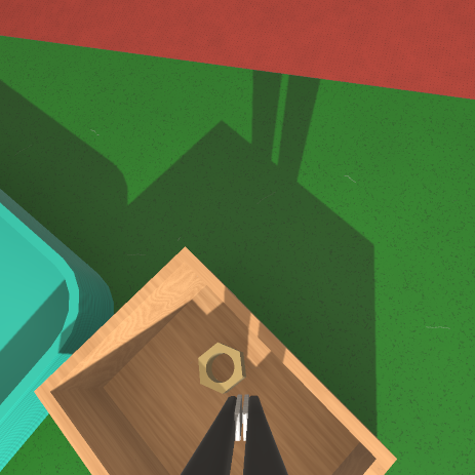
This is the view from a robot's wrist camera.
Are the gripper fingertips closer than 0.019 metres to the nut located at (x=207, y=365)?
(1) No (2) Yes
(1) No
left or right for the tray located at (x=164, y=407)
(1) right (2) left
(2) left
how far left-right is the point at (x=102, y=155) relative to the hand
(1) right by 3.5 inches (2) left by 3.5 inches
(2) left by 3.5 inches
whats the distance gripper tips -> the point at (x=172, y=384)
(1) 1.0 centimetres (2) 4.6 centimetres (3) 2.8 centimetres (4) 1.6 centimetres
(2) 4.6 centimetres
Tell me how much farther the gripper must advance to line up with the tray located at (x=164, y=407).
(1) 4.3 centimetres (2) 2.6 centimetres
(2) 2.6 centimetres
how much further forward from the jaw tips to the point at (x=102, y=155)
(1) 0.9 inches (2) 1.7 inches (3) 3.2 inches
(3) 3.2 inches
